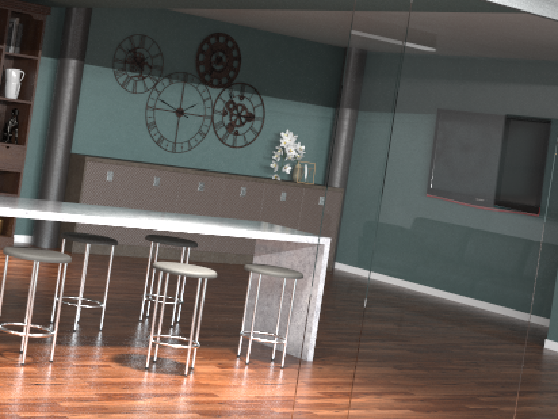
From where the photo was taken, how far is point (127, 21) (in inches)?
416

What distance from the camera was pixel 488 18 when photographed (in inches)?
192

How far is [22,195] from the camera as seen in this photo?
10.2 metres

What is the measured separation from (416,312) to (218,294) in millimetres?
4213

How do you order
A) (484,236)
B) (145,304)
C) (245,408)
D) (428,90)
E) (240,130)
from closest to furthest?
(428,90), (484,236), (245,408), (145,304), (240,130)

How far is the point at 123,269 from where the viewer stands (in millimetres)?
9542

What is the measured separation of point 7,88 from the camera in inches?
376

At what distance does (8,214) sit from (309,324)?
1740 mm

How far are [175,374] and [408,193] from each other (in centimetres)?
174

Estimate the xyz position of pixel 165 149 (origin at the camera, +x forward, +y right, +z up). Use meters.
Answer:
(10.99, -1.04, 0.55)

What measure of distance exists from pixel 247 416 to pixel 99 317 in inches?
82.4

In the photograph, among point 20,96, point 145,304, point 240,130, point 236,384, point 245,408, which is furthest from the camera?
point 240,130

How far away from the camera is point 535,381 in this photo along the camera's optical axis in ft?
17.7

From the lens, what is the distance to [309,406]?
15.0 ft

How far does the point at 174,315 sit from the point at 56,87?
11.6ft

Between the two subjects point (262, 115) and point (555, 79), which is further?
point (262, 115)

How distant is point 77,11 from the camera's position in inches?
393

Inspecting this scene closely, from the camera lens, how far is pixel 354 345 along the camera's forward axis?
15.3 feet

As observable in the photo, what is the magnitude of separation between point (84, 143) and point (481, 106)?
6.08 meters

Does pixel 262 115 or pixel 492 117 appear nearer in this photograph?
pixel 492 117

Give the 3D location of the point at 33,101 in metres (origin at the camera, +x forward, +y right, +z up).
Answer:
(9.53, -1.98, 0.87)

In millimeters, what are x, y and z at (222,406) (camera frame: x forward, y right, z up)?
(5374, -252, -868)

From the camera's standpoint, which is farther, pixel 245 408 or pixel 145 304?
pixel 145 304
